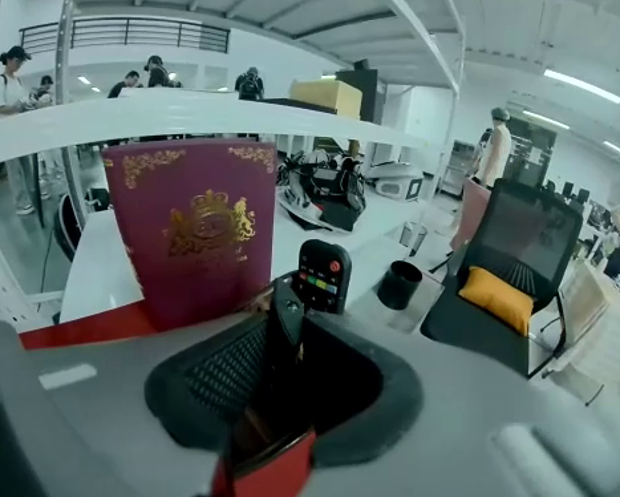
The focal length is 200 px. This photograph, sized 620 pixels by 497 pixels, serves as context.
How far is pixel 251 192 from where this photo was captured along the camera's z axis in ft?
0.65

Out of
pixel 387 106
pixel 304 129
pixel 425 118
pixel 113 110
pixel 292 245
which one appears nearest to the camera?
pixel 113 110

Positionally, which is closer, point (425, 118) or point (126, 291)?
point (126, 291)

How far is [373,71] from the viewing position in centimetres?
43.4

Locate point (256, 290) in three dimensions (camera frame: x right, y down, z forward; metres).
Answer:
(-0.074, 0.061, 0.282)

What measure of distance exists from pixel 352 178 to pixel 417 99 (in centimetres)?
415.2

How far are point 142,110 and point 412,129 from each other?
480.1 centimetres

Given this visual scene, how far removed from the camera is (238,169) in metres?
0.17

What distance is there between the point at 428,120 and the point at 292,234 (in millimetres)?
4487

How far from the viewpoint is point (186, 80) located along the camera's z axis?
3.37m

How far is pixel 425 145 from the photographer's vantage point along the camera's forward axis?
32.70 inches

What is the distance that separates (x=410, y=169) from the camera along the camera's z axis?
1.18 metres

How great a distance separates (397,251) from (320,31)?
1510 millimetres

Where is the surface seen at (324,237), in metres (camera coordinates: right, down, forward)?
(0.051, -0.039, 0.706)

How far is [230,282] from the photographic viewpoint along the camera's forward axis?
240 mm

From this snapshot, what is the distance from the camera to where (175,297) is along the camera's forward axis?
0.20 metres

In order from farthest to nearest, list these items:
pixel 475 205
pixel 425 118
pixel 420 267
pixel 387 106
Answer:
pixel 425 118 → pixel 420 267 → pixel 387 106 → pixel 475 205

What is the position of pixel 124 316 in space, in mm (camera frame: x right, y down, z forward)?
(-257, 109, 216)

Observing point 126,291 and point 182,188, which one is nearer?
point 182,188

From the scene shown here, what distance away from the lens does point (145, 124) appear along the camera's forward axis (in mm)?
167

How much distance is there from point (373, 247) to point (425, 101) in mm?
3902

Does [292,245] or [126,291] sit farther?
[292,245]

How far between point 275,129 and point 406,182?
1146mm
